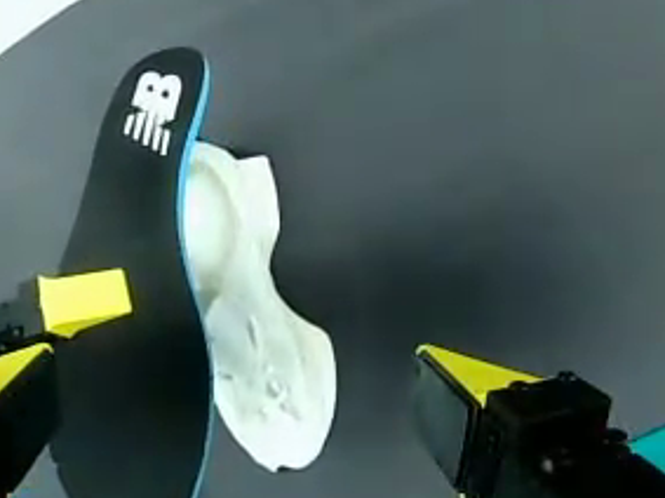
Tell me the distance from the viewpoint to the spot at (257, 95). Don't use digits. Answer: Forty-six centimetres
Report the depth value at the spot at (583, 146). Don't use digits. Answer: Thirty-eight centimetres
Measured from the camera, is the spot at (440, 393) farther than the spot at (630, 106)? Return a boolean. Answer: False
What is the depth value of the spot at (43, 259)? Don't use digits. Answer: Fifty-two centimetres
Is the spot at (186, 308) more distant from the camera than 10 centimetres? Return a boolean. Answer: True
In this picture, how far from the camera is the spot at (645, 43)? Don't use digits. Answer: Thirty-six centimetres
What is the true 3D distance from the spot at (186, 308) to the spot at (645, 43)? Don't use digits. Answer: Forty-four centimetres
